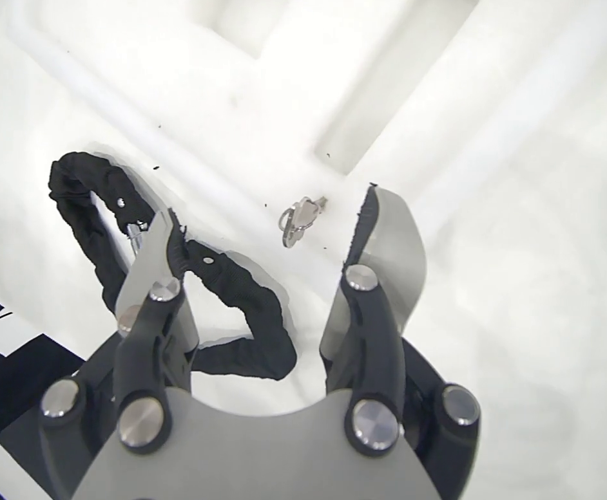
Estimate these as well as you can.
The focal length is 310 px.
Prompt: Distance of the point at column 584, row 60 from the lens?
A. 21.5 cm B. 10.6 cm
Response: B

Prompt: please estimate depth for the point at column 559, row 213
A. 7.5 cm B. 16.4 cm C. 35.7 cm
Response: B

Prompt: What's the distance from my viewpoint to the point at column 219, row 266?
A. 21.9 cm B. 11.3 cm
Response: A

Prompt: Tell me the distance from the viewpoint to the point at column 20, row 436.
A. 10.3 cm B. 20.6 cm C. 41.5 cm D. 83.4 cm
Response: D

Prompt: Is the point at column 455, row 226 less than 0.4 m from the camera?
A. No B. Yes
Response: B

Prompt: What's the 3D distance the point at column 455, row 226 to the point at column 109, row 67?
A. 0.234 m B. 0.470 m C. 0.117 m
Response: A

